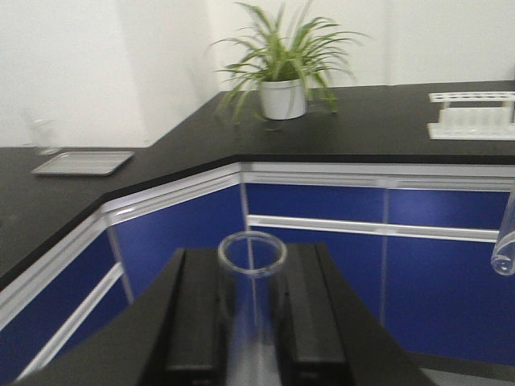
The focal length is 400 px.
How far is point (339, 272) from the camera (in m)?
0.096
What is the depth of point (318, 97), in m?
1.467
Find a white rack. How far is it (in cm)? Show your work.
Location: (487, 122)
Edges: (471, 92), (471, 139)
Apparent size = 139 − 92 = 47 px
Physical size ≈ 12.2 cm
Depth = focal length × physical size / apparent size = 400 × 12.2 / 47 = 103.8 cm
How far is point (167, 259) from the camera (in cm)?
107.8
